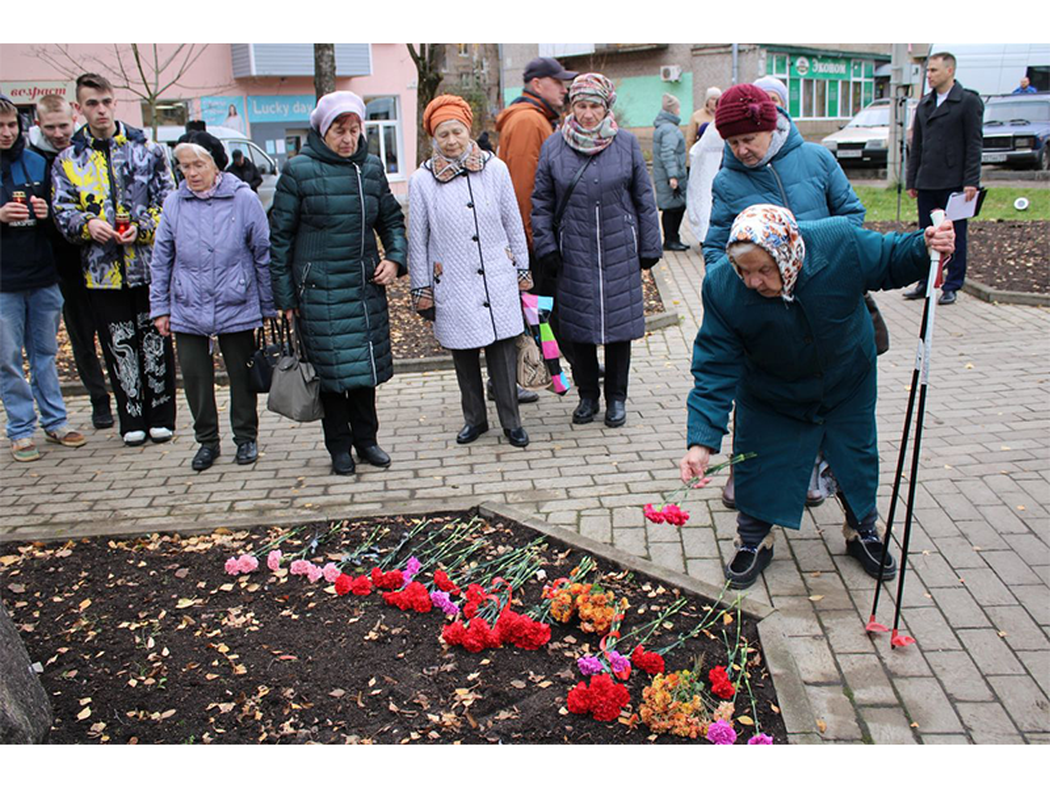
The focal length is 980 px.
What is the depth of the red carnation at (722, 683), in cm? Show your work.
Edge pixels: (714, 666), (732, 700)
Actual span ≈ 12.8 cm
Apparent span = √((732 − 714)² + (700 − 666)²) = 38 px
Distance from the camera = focal length × actual span ÷ apparent span = 980 × 12.8 ÷ 38 = 330.1 cm
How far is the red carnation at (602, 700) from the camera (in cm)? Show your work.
Edge pixels: (566, 698), (630, 697)
Actual span ≈ 21.1 cm
Apparent span = √((630 − 566)² + (698 − 697)²) = 64 px
Distance from the camera = focal length × actual span ÷ apparent span = 980 × 21.1 ÷ 64 = 323.1 cm
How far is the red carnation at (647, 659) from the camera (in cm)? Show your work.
Edge pixels: (631, 653), (665, 670)
Actual span ≈ 13.4 cm
Apparent span = √((665 − 631)² + (670 − 653)²) = 38 px
Distance from the camera = focal length × actual span ÷ apparent span = 980 × 13.4 ÷ 38 = 345.6 cm
